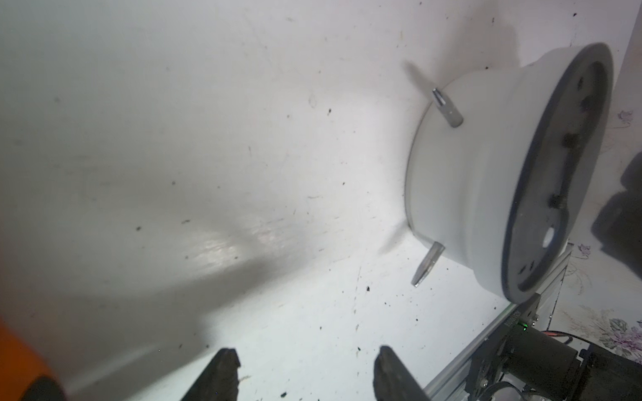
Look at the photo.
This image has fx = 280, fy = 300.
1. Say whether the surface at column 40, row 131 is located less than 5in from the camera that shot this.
Yes
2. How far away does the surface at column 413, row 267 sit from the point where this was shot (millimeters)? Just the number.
181
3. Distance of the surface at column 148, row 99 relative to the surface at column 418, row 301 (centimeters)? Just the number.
19.4
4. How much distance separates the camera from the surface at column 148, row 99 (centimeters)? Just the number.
6.9
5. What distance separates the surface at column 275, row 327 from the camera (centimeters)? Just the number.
11.9
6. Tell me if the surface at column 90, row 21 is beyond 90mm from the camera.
No
